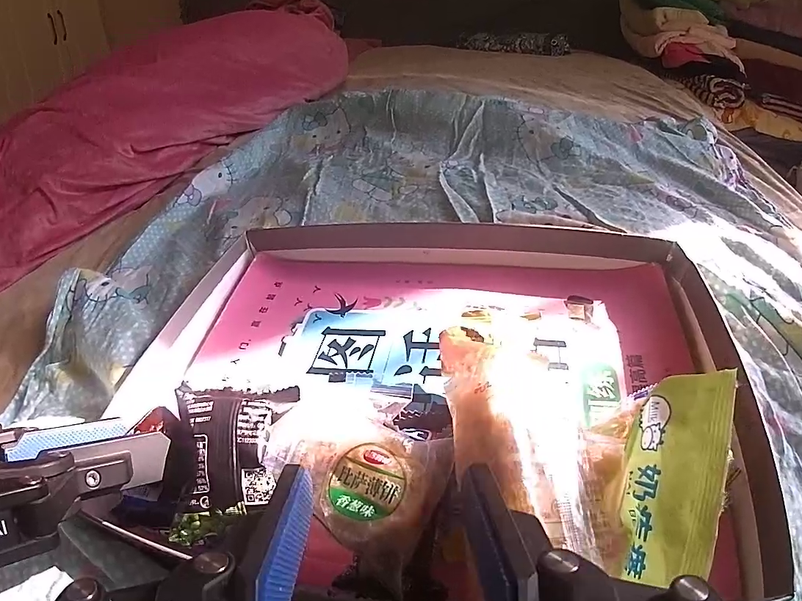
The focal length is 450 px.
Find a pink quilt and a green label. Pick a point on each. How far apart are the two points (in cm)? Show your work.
Pink quilt: at (139, 125), depth ≈ 52.3 cm
Green label: at (370, 492), depth ≈ 13.7 cm
Gap across the image ≈ 52.8 cm
Depth gap = 52.3 - 13.7 = 38.6 cm
Straight-line distance = sqrt(gap across the image^2 + depth gap^2) = sqrt(52.8^2 + 38.6^2) = 65.4 cm
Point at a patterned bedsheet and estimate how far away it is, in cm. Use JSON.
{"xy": [469, 155], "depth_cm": 46.9}
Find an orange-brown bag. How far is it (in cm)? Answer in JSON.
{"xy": [506, 419], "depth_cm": 13.2}
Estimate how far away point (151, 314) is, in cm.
29.8
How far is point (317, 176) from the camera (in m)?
0.435
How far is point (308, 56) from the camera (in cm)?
78.0
